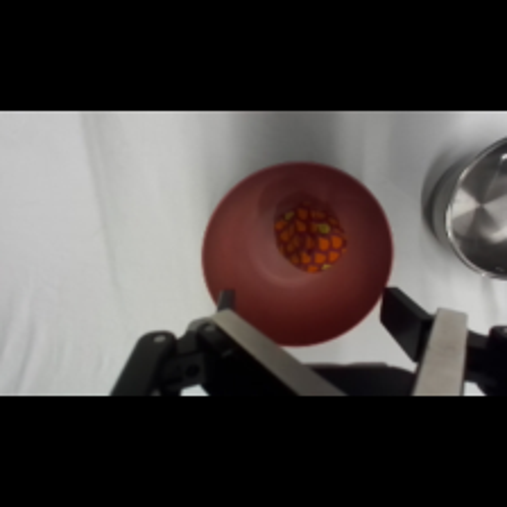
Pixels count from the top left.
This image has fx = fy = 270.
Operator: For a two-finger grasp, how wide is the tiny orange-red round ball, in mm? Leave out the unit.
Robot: 65
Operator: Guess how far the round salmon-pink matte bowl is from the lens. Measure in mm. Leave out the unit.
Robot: 305
